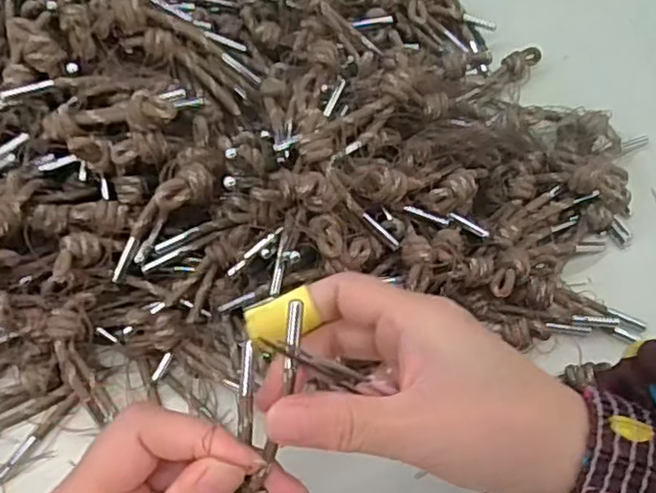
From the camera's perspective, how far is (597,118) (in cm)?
38.4

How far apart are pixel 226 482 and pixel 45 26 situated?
269mm

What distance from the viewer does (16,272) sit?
350 millimetres

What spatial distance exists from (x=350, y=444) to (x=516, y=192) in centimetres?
20.7

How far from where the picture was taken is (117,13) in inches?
14.61

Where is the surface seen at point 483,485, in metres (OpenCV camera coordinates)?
(0.054, 0.083, 0.210)

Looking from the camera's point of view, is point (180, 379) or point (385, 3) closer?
point (180, 379)

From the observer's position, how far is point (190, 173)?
0.327 metres

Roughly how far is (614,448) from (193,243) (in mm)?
240

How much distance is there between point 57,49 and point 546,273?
272 millimetres

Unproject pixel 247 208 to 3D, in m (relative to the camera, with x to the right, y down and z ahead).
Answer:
(-0.038, -0.017, 0.342)

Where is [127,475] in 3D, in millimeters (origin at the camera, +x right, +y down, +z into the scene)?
(-62, 73, 210)

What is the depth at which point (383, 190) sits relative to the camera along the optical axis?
12.78 inches

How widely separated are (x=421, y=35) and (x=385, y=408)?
0.301m

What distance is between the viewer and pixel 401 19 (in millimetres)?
441

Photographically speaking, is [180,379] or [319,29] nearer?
[180,379]

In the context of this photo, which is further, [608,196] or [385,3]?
[385,3]

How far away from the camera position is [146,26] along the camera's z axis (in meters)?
0.376

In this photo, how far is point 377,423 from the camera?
21.0 centimetres

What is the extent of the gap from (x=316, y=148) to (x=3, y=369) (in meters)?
0.198

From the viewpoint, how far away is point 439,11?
46.1 centimetres
